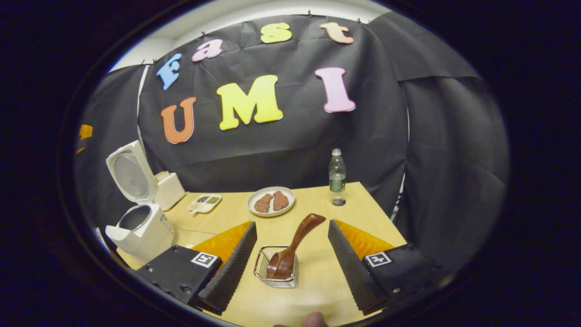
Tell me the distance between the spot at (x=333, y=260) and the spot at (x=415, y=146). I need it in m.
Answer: Best guess: 0.791 m.
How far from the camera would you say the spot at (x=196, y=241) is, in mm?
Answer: Approximately 353 mm.
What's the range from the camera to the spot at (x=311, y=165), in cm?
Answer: Its depth is about 75.1 cm.
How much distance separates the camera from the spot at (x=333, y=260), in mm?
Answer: Close to 271 mm.
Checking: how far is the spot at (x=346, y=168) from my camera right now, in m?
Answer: The spot at (x=346, y=168) sits about 0.755 m away.
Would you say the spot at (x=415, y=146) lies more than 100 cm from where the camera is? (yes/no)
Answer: no
